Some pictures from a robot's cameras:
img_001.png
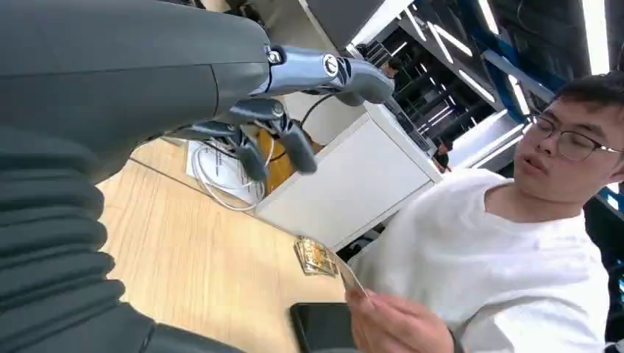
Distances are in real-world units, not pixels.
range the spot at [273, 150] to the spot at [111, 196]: 34.3 centimetres
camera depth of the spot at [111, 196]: 33.5 centimetres
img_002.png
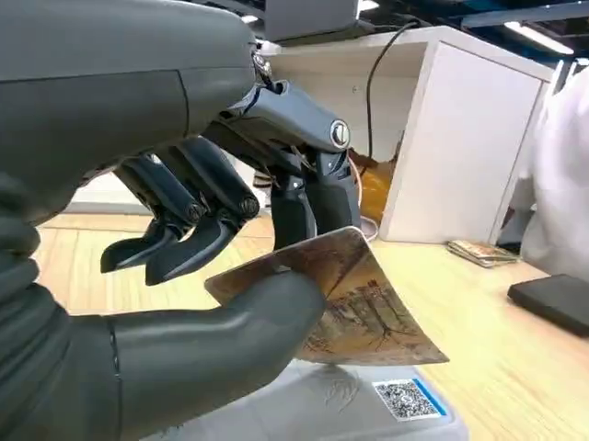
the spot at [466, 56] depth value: 45.8 centimetres
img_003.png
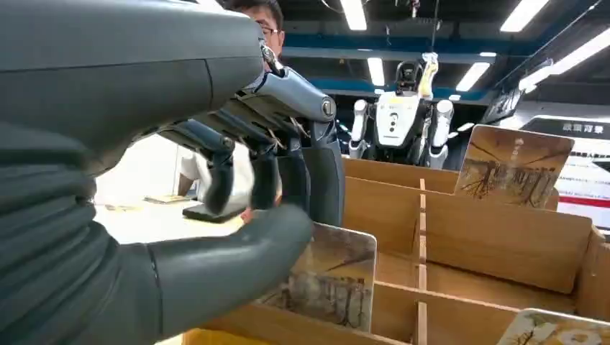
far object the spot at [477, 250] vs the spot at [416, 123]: the spot at [416, 123]
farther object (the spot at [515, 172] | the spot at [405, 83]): the spot at [405, 83]
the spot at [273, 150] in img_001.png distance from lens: 64.1 centimetres
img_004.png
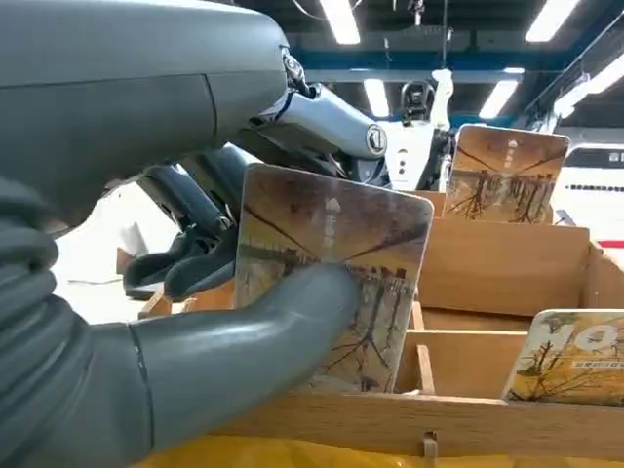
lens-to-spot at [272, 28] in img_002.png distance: 76.1 centimetres
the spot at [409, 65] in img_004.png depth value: 420.1 centimetres
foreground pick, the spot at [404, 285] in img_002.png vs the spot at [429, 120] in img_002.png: the spot at [404, 285] in img_002.png
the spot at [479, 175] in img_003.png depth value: 20.6 centimetres
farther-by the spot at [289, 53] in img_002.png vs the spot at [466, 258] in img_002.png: 28.6 centimetres
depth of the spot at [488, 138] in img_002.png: 50.4 centimetres
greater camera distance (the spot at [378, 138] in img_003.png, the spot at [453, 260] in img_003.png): the spot at [378, 138] in img_003.png
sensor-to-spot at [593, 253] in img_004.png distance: 22.6 centimetres
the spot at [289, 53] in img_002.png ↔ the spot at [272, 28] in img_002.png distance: 5.5 centimetres
